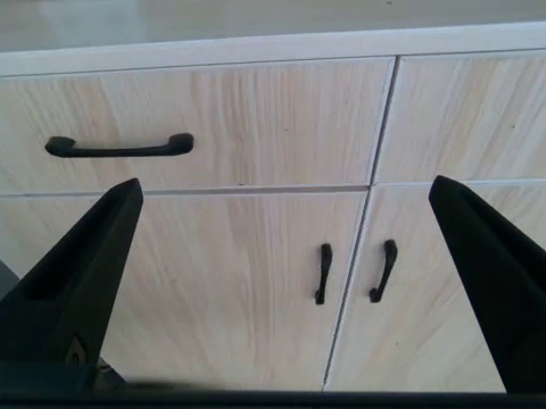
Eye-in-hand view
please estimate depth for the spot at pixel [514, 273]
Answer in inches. 3.3 inches
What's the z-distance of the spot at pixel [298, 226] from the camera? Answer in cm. 41.9 centimeters
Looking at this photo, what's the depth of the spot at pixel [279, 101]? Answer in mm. 305 millimeters
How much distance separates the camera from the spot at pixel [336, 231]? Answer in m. 0.427 meters
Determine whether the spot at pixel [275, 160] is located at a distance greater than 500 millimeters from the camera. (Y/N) N
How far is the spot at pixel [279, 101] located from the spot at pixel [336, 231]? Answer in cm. 18.0 centimeters
